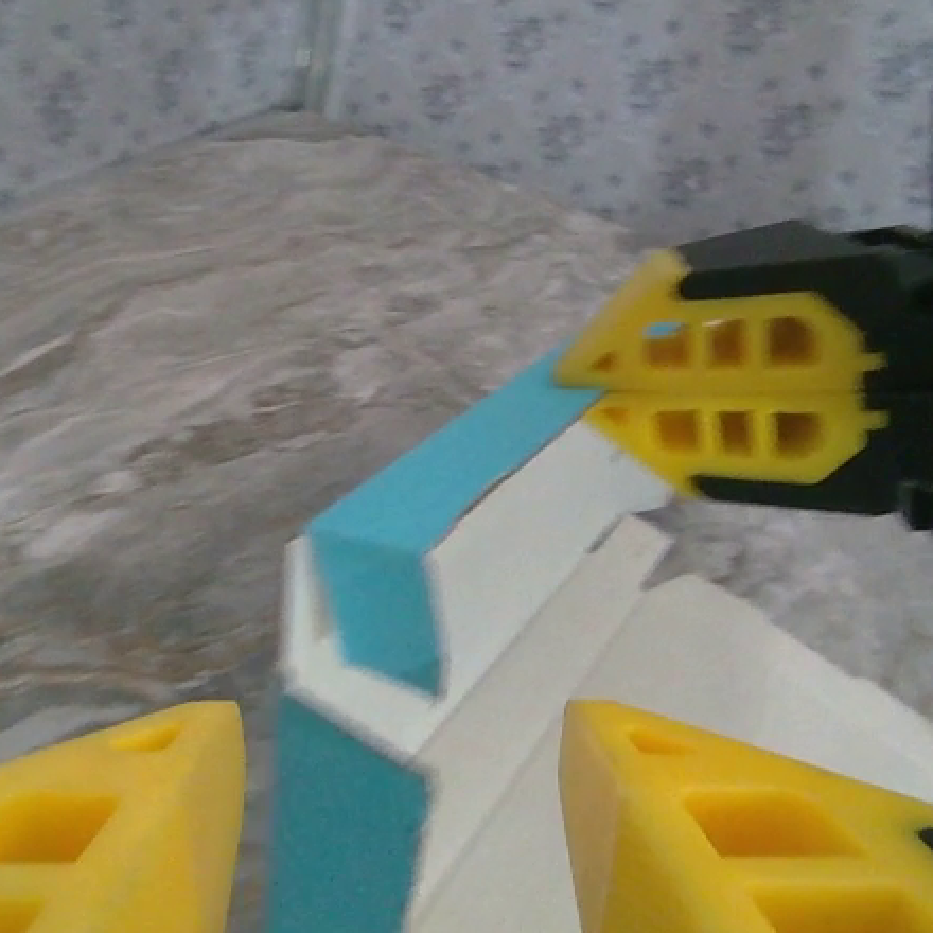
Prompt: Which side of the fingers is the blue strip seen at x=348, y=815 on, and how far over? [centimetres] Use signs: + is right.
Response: -0.8

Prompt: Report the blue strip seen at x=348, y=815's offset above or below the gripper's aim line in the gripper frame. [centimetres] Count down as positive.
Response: +3.8

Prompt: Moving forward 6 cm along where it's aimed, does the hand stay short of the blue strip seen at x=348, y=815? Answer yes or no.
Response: No

